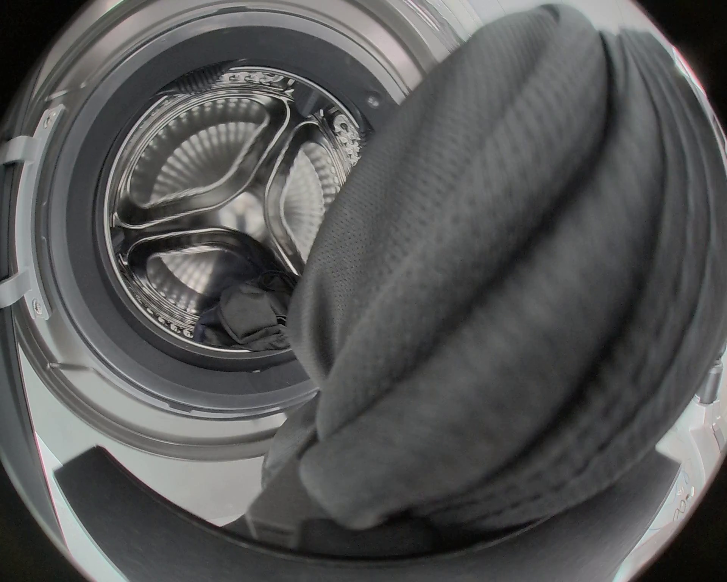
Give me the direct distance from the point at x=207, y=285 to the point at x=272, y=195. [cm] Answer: approx. 22.4 centimetres
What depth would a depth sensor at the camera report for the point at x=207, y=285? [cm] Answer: approx. 33.6 centimetres
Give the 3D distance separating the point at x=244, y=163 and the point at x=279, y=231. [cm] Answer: approx. 14.9 centimetres
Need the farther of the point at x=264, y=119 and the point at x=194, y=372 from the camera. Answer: the point at x=264, y=119
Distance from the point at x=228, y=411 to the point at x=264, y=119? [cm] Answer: approx. 45.5 centimetres
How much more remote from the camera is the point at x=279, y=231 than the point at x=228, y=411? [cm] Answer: approx. 24.2 centimetres
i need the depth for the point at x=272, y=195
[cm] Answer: approx. 33.1 centimetres
